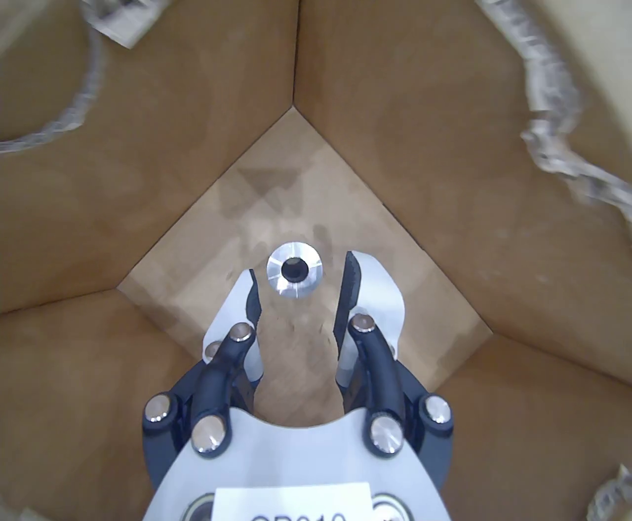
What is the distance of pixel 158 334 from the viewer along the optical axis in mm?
198

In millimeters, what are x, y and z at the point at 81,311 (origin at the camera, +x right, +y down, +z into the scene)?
(-158, 36, 156)

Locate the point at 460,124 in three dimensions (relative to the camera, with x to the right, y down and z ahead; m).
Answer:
(0.063, -0.058, 0.098)

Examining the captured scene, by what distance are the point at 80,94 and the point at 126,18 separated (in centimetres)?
2.9

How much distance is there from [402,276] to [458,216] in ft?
0.30

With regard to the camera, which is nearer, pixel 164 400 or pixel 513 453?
pixel 164 400

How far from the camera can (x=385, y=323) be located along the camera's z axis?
8.5 centimetres

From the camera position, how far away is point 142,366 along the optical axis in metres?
0.16

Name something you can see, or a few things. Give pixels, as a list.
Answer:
- silver round-topped can (294, 269)

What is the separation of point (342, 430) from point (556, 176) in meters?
0.11

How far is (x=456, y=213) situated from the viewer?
0.14 metres

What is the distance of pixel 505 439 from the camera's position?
160 mm

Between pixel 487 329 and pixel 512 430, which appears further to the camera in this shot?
pixel 487 329

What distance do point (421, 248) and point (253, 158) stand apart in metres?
0.17

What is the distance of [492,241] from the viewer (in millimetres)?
137

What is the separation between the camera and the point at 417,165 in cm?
14.1

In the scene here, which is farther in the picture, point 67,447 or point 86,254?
point 86,254

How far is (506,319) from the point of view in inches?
7.53
